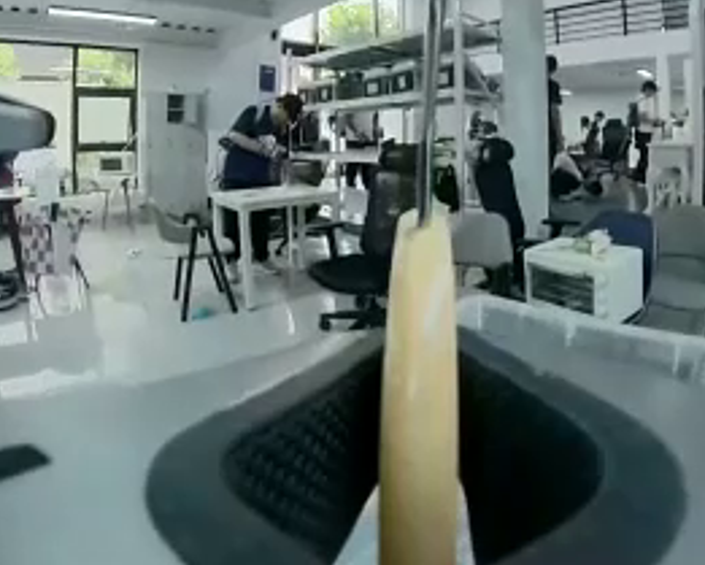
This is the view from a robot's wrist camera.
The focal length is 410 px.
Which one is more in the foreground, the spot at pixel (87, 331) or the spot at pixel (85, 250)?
spot at pixel (87, 331)

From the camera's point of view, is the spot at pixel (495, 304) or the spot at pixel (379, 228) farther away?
spot at pixel (379, 228)

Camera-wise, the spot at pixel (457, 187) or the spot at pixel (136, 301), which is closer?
spot at pixel (457, 187)

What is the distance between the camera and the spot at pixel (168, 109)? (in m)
5.34

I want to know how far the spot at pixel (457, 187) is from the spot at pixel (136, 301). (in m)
2.46

